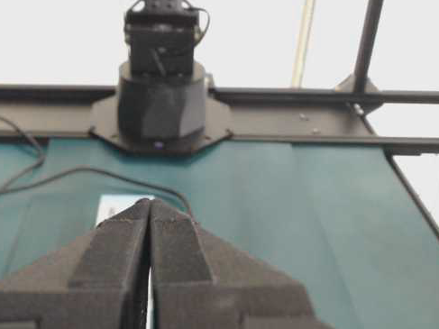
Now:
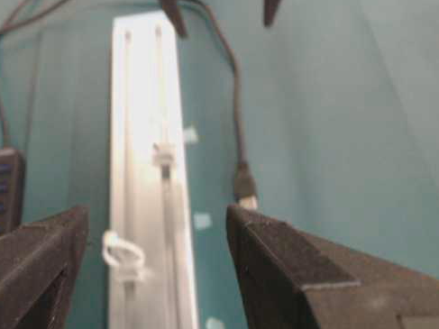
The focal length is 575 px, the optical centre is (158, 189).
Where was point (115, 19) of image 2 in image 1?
[102, 196]
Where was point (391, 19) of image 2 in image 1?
[345, 231]
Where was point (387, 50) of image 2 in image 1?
[340, 255]
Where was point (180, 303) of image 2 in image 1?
out of view
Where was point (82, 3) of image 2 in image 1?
[74, 181]
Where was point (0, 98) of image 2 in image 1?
out of view
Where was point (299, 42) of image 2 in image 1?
[264, 239]
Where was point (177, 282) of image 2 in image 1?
out of view
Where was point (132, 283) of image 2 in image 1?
out of view
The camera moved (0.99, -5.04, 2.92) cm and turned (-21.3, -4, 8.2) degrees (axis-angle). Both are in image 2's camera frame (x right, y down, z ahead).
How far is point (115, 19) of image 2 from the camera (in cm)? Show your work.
Same point in image 1: (102, 196)
Lens distortion: small
Corrected for the turn = (102, 196) rotated by (21.3, 4, -8.2) degrees = (126, -20)
Parallax in y = -20 - 19 = -39 px
Pixels from centre = -20 - 189 = -209 px
Depth = (focal length × move down - pixels from centre × move ahead) / parallax = (575 × (-5.04) - (-209) × 2.92) / (-39) = (-2898 - (-610.28)) / (-39) = -2287.72 / (-39) = 58.7 cm
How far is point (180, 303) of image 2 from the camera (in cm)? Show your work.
Same point in image 1: out of view, so can't triangulate
Estimated depth ≈ 40.0 cm
